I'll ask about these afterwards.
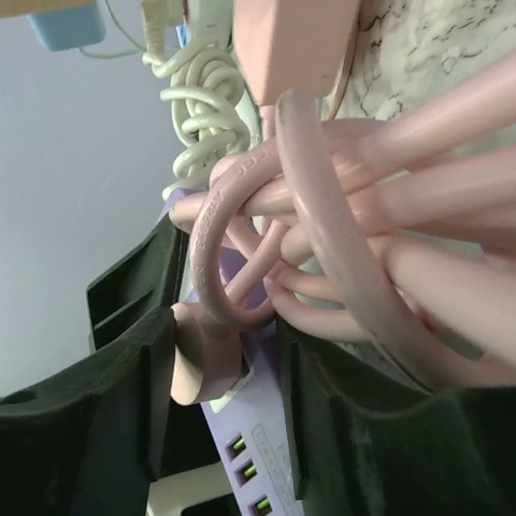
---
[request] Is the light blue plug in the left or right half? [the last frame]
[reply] left
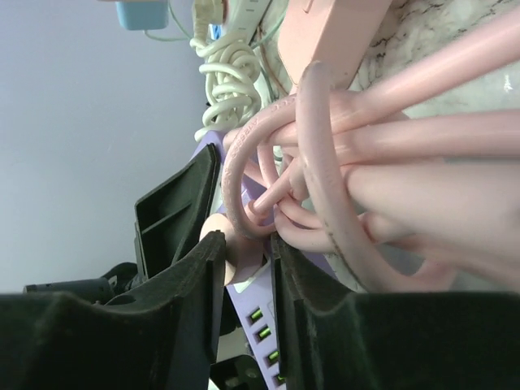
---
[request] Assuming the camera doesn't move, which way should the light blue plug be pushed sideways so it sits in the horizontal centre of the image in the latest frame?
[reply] right
